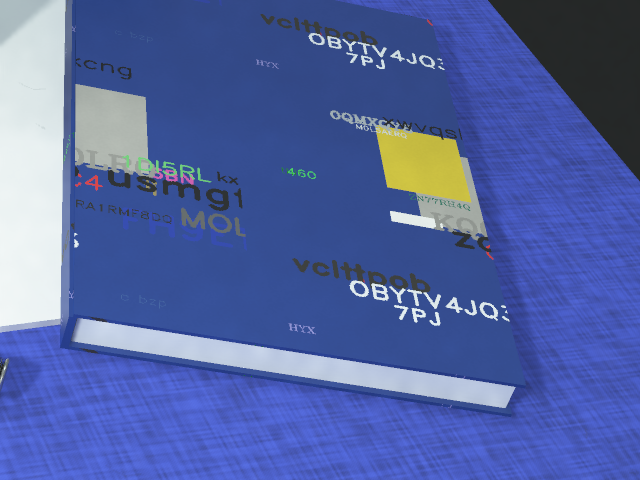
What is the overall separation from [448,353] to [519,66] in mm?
182

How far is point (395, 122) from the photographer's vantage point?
1.869ft

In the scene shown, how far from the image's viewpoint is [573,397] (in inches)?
20.27

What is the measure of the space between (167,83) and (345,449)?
0.135 meters

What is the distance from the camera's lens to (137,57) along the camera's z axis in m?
0.556

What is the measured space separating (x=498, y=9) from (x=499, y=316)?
167.8 centimetres

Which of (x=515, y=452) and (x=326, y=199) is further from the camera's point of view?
(x=326, y=199)

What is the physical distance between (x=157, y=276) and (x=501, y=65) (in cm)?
20.4

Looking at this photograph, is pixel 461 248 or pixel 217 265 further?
pixel 461 248

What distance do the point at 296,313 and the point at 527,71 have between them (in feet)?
0.632

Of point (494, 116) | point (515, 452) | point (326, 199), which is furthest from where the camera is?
point (494, 116)

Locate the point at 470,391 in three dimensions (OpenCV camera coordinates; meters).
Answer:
(0.039, 0.039, 0.493)

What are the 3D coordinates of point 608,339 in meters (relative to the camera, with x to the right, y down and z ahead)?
(0.082, 0.028, 0.540)

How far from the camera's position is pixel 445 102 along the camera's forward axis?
587 mm

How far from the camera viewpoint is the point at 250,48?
57.8cm

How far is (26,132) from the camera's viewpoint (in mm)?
531

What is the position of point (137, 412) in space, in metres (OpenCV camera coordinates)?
(-0.044, 0.042, 0.460)

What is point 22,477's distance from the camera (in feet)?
1.420

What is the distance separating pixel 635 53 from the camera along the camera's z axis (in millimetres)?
2172

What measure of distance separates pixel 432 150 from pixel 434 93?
3.2cm

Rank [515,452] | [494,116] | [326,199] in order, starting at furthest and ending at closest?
[494,116], [326,199], [515,452]

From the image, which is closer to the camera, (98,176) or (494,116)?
(98,176)

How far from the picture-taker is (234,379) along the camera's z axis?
48.0 cm
